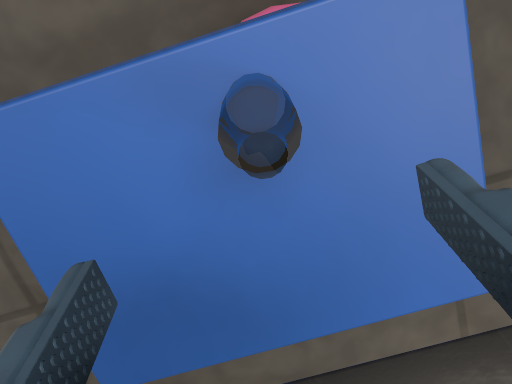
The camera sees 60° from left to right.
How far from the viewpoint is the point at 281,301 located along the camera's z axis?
1.293 feet

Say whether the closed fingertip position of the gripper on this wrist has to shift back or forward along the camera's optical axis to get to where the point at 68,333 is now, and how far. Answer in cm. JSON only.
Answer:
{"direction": "back", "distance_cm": 2.8}

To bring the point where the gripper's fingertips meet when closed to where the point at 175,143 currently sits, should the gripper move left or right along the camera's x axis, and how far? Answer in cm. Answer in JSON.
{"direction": "left", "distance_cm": 6.1}

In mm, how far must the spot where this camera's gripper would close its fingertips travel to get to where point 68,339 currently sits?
65

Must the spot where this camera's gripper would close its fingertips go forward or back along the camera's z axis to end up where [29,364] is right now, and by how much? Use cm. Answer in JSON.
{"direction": "back", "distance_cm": 4.3}

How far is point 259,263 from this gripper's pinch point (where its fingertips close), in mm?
231

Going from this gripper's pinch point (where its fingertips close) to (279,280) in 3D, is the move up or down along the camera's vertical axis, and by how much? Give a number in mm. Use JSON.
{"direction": "down", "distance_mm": 61}

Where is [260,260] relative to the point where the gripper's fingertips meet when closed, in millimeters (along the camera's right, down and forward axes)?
(3, 42, 225)

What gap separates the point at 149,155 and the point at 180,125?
1.33 inches

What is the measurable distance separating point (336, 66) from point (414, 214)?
138 millimetres

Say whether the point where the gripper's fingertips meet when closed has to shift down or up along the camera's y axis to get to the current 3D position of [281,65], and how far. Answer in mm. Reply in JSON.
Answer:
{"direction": "up", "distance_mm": 105}

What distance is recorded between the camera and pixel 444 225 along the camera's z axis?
5.17 inches

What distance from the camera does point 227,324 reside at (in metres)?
0.402

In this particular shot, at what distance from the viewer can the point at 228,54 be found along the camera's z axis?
0.311 m

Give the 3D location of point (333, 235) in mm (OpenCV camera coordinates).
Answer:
(64, 36, 370)

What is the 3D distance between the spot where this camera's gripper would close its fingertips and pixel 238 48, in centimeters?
19.5

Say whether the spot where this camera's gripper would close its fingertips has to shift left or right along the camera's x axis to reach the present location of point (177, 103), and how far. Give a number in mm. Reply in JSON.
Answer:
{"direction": "left", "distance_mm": 58}

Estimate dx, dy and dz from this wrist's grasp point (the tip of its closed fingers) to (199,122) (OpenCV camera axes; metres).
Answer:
(-0.042, -0.067, 0.177)

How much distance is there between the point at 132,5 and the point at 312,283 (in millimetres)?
303

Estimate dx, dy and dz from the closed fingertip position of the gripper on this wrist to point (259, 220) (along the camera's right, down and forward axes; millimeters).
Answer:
(2, 8, 210)
